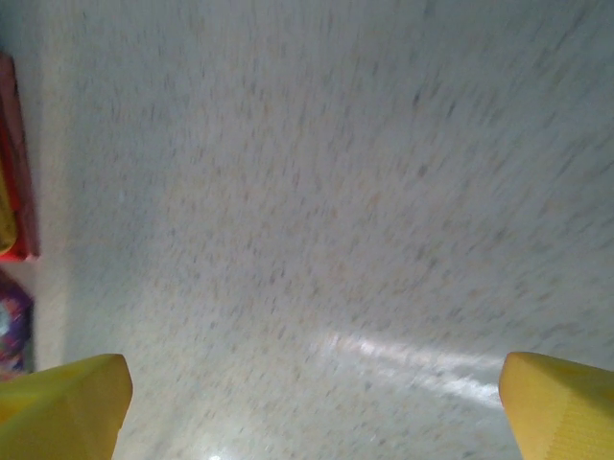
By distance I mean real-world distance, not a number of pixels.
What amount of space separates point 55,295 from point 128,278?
16.6 centimetres

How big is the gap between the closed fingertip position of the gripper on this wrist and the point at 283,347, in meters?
0.14

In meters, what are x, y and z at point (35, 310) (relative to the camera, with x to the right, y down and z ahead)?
(-0.336, 0.094, 0.459)

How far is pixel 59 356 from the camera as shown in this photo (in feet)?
1.43

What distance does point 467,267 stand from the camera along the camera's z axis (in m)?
0.16

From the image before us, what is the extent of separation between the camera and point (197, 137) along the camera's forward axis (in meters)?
0.25

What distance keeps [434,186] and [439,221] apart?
0.02 meters

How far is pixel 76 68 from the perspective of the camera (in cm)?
32.6

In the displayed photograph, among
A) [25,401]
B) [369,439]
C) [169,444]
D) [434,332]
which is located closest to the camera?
[25,401]

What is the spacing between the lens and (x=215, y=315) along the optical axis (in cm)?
26.2

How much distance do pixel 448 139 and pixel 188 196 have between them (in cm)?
17.6

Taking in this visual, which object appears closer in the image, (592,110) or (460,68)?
(592,110)

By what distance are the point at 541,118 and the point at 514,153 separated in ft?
0.05

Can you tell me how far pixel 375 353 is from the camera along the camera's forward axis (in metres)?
0.19

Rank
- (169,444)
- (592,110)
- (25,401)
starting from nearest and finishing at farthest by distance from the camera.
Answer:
1. (25,401)
2. (592,110)
3. (169,444)

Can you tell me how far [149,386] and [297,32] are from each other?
30.7 cm

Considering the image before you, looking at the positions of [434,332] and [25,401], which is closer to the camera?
[25,401]

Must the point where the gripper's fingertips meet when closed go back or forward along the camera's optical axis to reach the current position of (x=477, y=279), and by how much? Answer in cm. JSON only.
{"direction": "forward", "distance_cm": 6.7}

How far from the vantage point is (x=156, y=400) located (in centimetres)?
32.4

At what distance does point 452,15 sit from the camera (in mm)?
151

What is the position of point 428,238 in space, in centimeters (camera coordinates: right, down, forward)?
(5.4, 0.2, 16.9)

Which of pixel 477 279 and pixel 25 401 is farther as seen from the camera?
pixel 477 279

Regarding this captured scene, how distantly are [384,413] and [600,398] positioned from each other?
0.474 feet

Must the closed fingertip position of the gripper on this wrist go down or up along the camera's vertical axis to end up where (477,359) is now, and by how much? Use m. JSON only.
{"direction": "down", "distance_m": 0.021}

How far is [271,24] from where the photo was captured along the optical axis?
202 millimetres

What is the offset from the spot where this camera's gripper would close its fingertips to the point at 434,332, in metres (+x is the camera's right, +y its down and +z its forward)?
(0.057, 0.011, 0.081)

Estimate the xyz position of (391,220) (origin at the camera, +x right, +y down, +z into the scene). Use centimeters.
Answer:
(4.0, -0.6, 17.8)
